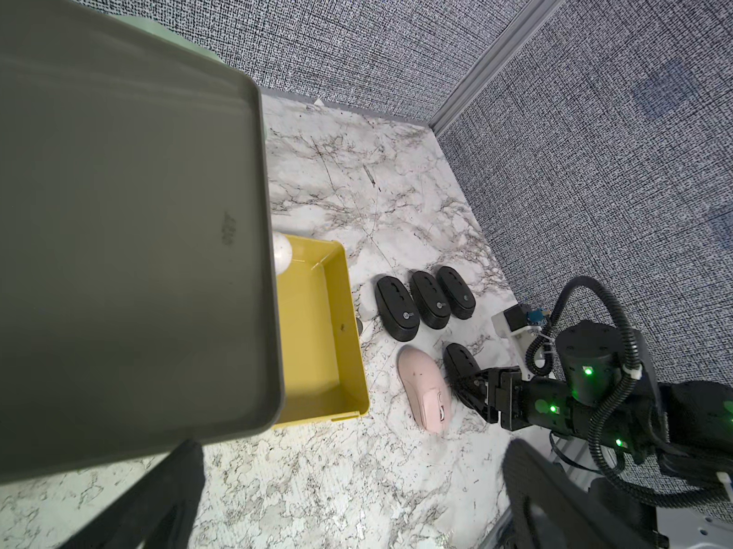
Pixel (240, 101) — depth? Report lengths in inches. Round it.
7 inches
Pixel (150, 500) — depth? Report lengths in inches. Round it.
3 inches
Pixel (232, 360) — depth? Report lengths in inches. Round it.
5 inches
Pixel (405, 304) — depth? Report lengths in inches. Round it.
18 inches
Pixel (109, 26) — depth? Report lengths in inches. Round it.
6 inches
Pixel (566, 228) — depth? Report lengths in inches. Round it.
26 inches
